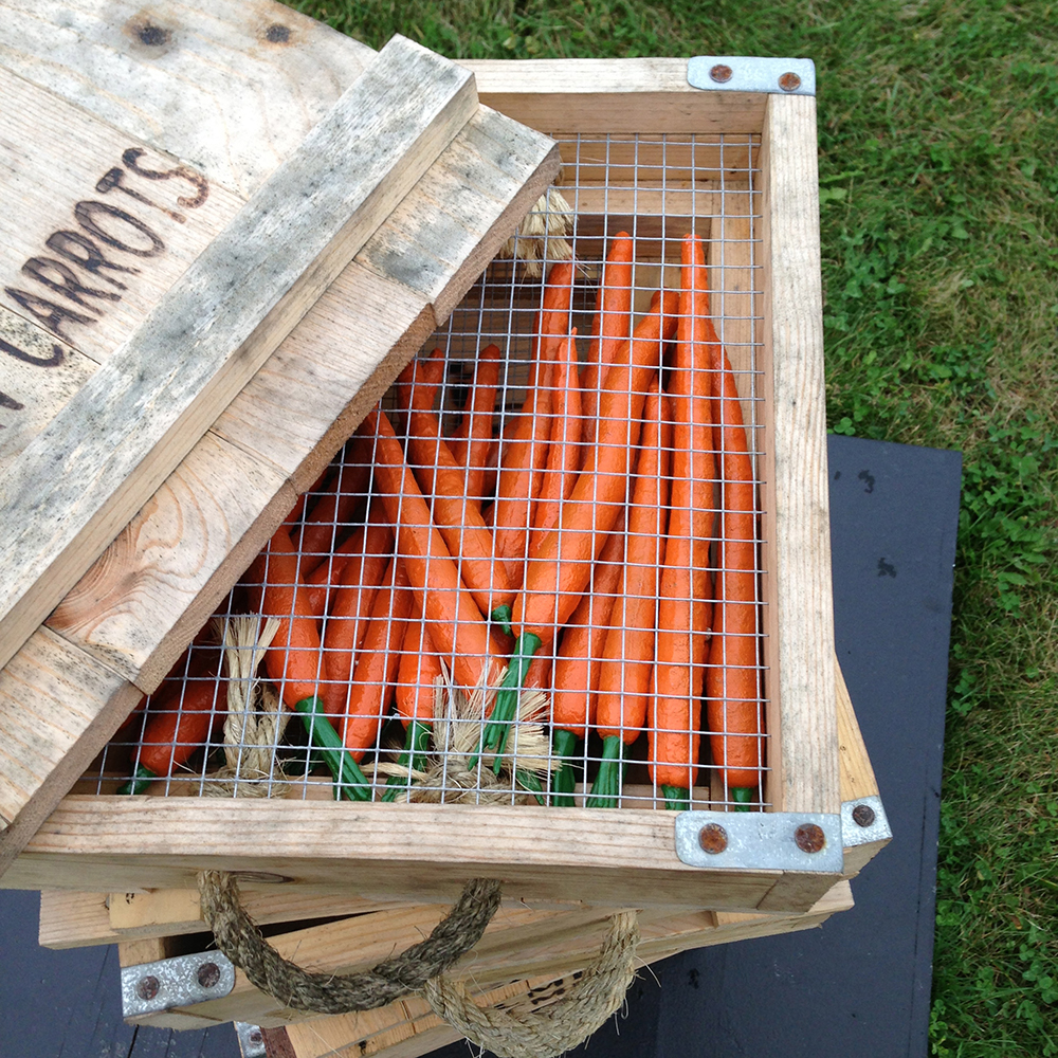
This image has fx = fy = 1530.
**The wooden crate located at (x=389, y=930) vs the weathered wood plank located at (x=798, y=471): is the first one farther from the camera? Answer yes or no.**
Yes

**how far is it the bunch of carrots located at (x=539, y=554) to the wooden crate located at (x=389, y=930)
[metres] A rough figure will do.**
~0.19 metres

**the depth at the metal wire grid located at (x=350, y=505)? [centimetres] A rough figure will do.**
I'd estimate 66 centimetres.

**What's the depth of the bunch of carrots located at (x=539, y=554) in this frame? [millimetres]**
Close to 630 millimetres.

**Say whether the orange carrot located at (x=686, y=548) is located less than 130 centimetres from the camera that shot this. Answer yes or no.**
Yes

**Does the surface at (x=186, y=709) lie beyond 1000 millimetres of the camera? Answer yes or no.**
No

